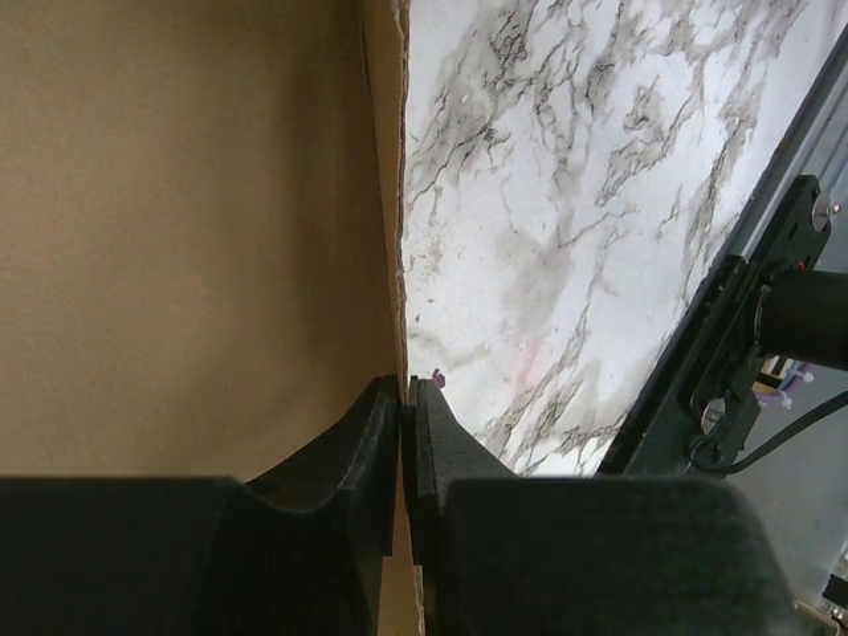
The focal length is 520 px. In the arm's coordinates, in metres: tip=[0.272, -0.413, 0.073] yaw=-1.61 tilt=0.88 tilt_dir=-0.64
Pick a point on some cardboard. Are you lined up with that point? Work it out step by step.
Cardboard: pixel (199, 298)
Spot straight below the gripper: (342, 359)
Gap right in the image ~ -0.045 m
Gap up in the image ~ 0.025 m
Image right, in the arm's axes = (cos(yaw), sin(yaw)) = (cos(-1.61), sin(-1.61)) = (-0.039, -0.999)
Image up, in the arm's axes = (-sin(yaw), cos(yaw)) = (0.999, -0.039)
Move = gap right * image right + gap up * image up = -0.045 * (-0.039, -0.999) + 0.025 * (0.999, -0.039) = (0.027, 0.044) m
Goal = tip + move = (0.272, -0.413) + (0.027, 0.044) = (0.299, -0.369) m
Length of the move = sqrt(0.027**2 + 0.044**2) = 0.052 m
Lined up (within 0.02 m)? 0.052 >= 0.02, so no
